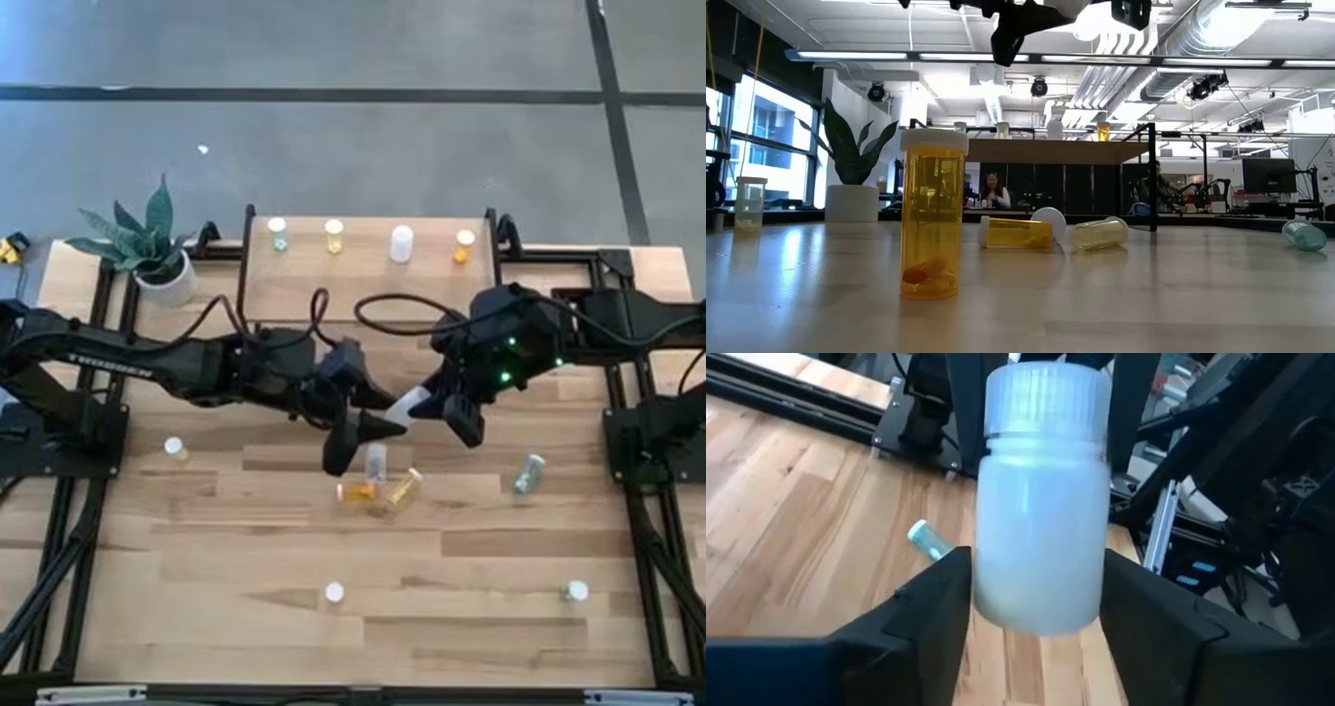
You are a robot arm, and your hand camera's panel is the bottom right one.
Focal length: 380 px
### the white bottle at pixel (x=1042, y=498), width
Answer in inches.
Somewhere near 1.3 inches.

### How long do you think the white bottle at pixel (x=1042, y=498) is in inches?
I'd put the white bottle at pixel (x=1042, y=498) at 2.6 inches.

